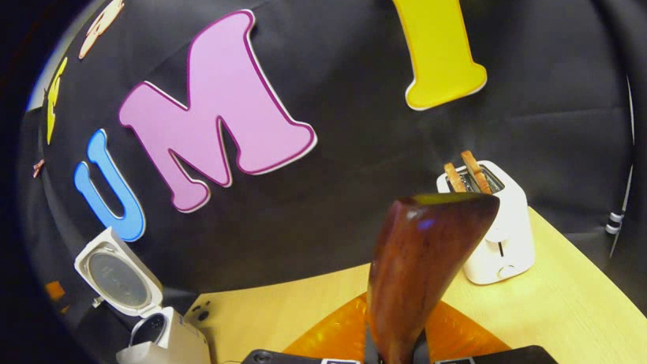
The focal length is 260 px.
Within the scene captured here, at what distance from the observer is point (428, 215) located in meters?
0.061

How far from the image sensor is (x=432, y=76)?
1.101ft

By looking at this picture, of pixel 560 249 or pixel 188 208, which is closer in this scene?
pixel 560 249

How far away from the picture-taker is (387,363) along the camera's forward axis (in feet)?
0.247

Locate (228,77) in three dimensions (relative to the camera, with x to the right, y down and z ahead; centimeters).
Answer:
(-16.2, -18.2, 35.2)

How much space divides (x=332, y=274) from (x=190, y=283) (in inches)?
20.05

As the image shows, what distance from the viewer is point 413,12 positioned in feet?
0.904

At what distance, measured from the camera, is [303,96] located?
36.8 cm

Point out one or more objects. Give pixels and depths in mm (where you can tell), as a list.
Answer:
- cooker (168, 359)
- dark wooden spoon (424, 264): 62 mm
- wooden table (582, 319)
- white toaster (496, 244): 270 mm

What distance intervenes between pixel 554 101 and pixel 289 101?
1.503 ft

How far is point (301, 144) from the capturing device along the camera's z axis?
15.72 inches

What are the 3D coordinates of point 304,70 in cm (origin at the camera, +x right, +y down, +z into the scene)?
(-3.7, -18.7, 34.7)

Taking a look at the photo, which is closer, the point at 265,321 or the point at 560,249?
the point at 560,249

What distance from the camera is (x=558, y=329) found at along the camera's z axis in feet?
0.517

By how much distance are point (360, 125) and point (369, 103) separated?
44 mm

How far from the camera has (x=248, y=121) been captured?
38.6 centimetres

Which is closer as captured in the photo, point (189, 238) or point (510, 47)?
point (510, 47)

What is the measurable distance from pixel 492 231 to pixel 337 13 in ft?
1.362
